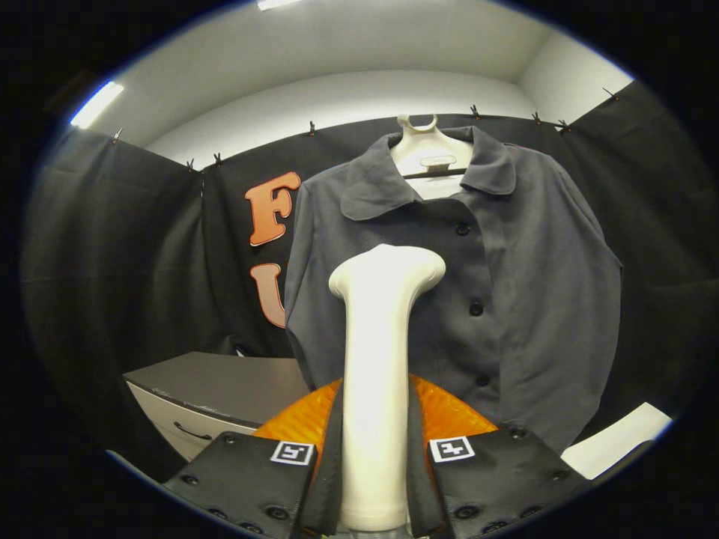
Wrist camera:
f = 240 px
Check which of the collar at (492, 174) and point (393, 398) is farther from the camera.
collar at (492, 174)
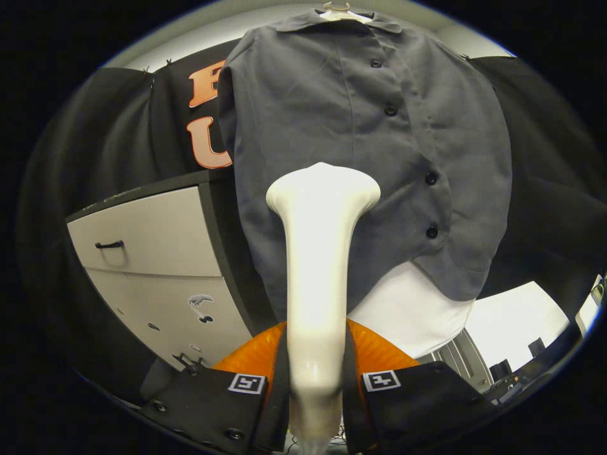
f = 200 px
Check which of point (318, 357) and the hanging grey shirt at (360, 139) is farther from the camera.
hanging grey shirt at (360, 139)
